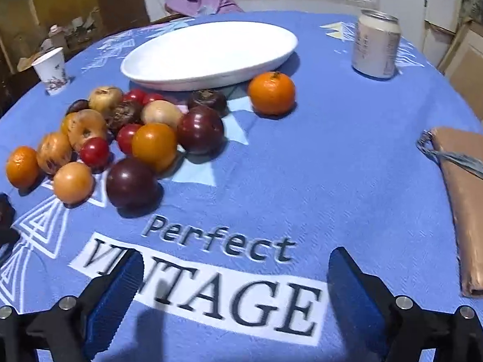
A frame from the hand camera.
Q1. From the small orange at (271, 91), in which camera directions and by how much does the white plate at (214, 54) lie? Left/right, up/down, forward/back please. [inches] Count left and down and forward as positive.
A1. 2.6, -4.6, 5.5

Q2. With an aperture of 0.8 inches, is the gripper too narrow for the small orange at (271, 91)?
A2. yes

